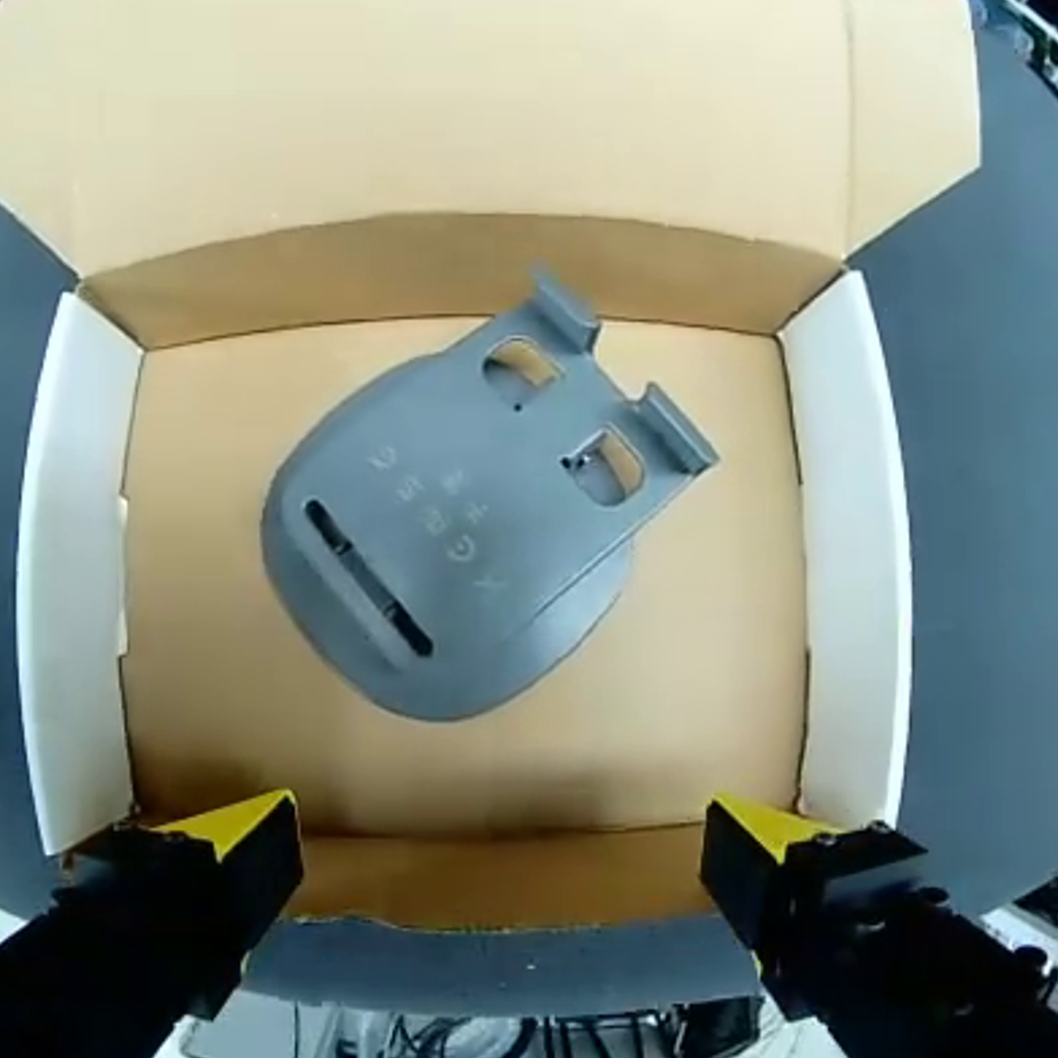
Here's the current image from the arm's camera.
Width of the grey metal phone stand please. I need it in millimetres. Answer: 89 mm
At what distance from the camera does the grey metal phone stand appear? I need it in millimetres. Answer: 116 mm
